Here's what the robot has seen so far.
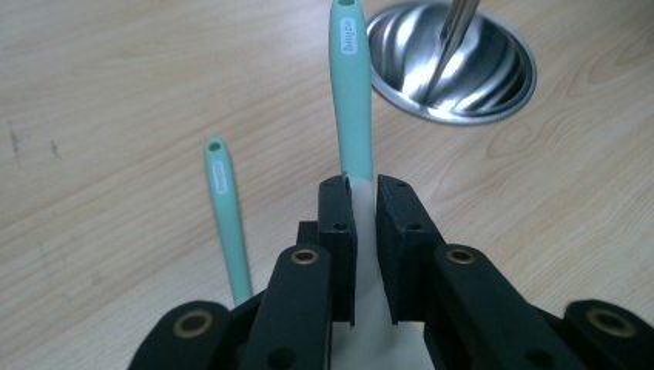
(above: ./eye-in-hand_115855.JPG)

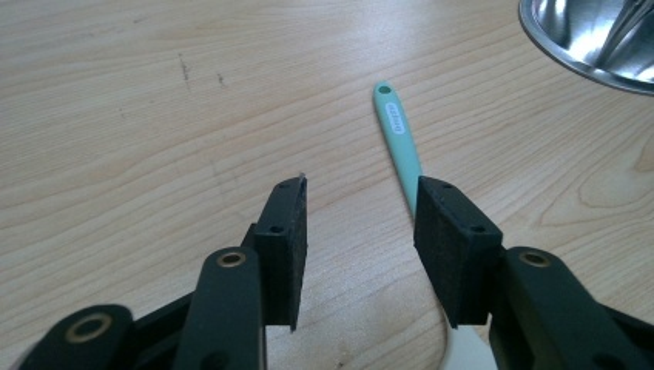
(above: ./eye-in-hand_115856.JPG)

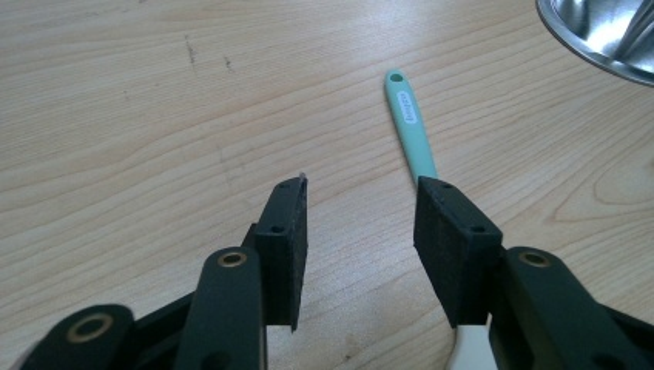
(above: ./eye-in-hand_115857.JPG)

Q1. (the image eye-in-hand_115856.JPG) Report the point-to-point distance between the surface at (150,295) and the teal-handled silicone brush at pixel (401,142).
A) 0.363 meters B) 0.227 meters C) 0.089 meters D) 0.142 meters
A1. D

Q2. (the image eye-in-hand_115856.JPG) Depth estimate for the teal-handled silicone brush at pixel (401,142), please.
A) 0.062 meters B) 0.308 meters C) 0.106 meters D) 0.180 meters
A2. D

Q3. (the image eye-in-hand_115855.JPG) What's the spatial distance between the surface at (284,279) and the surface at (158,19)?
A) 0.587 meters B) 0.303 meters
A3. B

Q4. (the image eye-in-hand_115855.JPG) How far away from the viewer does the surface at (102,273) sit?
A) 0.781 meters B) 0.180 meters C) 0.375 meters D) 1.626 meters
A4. B

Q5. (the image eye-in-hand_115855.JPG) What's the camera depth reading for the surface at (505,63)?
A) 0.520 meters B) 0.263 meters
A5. B

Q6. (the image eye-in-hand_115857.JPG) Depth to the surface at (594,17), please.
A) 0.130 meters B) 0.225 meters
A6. B

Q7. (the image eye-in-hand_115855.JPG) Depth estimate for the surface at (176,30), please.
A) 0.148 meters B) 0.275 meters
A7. B

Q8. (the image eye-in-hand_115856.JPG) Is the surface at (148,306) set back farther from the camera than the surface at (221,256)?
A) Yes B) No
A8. A

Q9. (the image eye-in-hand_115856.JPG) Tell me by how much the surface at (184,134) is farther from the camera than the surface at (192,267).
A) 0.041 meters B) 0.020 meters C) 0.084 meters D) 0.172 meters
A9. A

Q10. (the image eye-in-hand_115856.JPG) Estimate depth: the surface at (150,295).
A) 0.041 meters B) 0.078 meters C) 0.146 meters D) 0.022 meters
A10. C

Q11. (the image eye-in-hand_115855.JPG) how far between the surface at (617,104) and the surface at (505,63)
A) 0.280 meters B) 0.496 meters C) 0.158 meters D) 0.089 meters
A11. D

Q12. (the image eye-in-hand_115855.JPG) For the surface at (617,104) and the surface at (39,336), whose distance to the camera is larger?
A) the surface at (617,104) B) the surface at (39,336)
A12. A

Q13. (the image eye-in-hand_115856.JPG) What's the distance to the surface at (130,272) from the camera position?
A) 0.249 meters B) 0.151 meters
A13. B

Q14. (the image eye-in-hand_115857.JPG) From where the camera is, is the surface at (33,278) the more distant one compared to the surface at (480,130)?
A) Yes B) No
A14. B

